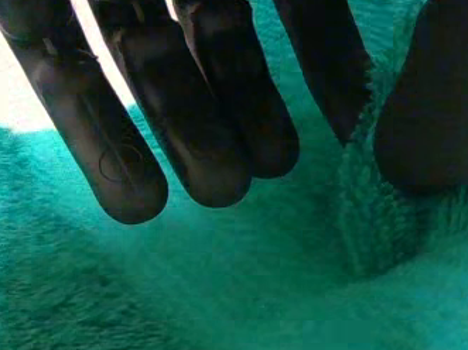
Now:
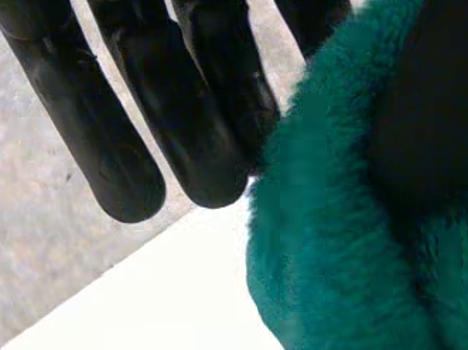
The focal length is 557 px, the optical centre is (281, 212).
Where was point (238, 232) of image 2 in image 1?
hidden
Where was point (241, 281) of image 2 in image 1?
hidden
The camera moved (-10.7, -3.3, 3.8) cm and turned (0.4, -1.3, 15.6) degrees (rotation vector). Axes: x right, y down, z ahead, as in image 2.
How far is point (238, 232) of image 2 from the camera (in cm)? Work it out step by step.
In image 1: hidden, so can't triangulate
Depth ~ 45.8 cm
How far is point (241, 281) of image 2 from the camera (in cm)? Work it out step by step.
In image 1: hidden, so can't triangulate
Depth ~ 37.7 cm
